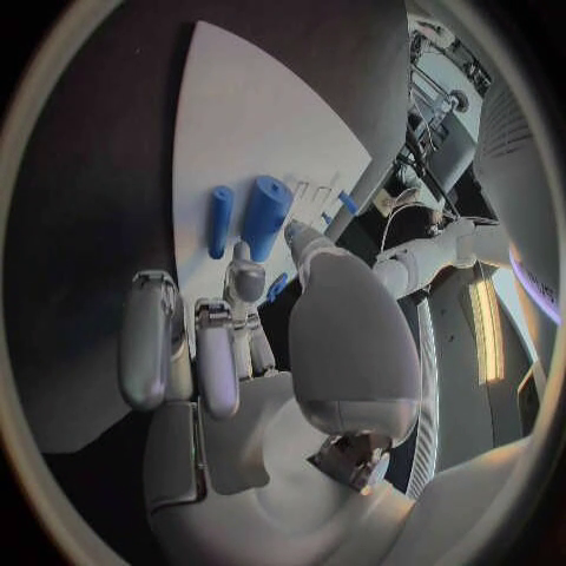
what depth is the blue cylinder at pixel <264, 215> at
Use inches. 4.6 inches
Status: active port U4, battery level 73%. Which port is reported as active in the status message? Port U4
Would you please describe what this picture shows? The picture shows a wide-angle view of a grey and white robotic hand reaching towards blue cylindrical objects on a white surface, with parts of a robot and other equipment in the background.
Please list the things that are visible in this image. A robotic hand, a white board, blue cylindrical objects, smaller blue pieces and parts of a robot's body are visible.
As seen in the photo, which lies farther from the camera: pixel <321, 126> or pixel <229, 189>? pixel <321, 126>
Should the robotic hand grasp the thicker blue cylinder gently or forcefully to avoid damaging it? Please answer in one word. Gently
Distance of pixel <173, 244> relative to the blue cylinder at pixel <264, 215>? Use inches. 2.8 inches
